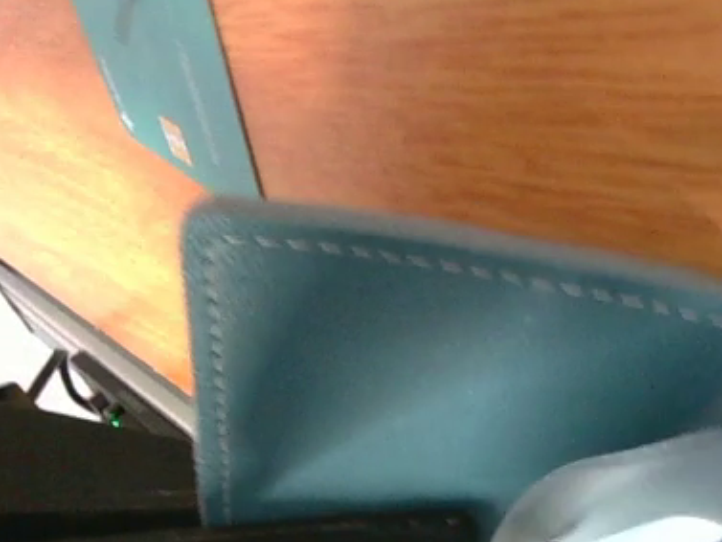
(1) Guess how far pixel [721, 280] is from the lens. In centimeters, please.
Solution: 7.5
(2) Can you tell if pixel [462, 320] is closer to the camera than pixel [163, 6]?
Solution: yes
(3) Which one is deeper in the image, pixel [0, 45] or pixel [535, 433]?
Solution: pixel [0, 45]
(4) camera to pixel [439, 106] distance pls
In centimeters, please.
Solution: 9.4
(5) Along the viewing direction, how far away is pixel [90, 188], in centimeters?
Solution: 24.2
